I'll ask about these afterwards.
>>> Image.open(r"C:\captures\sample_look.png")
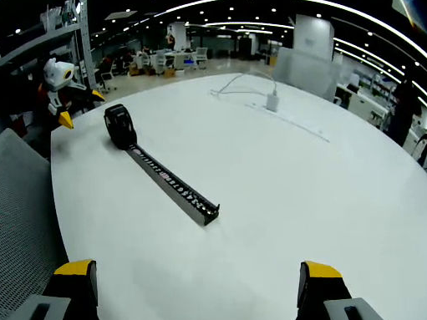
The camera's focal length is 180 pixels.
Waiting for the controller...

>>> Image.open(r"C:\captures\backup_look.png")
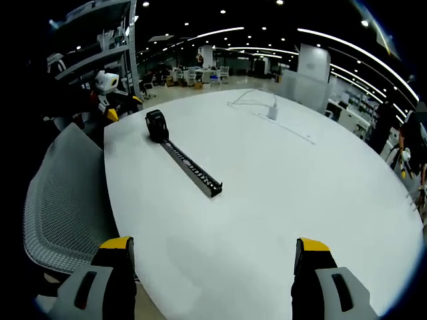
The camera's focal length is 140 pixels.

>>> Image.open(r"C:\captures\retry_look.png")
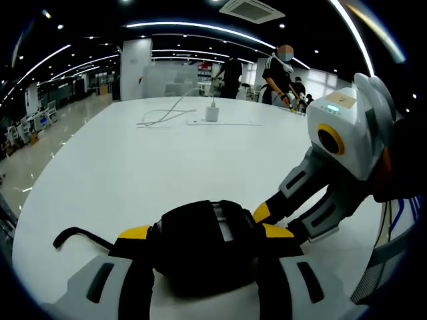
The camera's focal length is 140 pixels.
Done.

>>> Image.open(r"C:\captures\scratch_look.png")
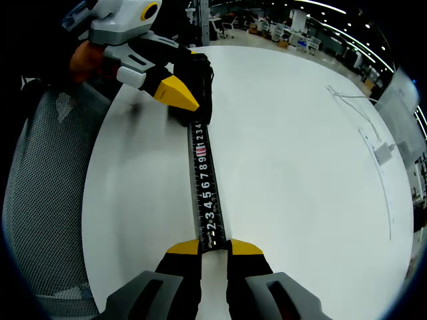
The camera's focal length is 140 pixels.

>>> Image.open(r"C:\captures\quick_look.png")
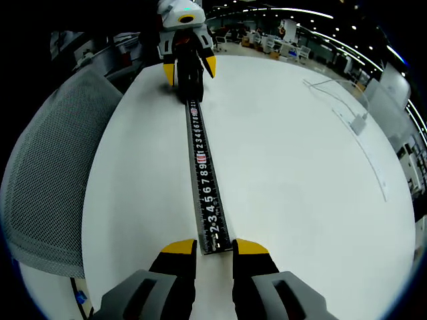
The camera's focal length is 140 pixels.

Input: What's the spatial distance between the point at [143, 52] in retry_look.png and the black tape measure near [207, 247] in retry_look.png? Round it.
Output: 5.04 m
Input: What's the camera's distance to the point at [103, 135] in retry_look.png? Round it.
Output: 0.34 m
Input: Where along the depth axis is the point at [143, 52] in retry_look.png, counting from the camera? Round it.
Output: 3.02 m
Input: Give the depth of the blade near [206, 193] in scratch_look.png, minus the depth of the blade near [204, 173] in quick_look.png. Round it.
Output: -0.03 m
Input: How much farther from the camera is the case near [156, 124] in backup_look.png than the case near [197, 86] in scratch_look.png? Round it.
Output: 0.20 m
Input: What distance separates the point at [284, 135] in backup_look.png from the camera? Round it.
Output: 0.38 m
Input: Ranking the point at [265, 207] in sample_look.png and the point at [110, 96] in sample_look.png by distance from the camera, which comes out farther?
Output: The point at [110, 96] in sample_look.png
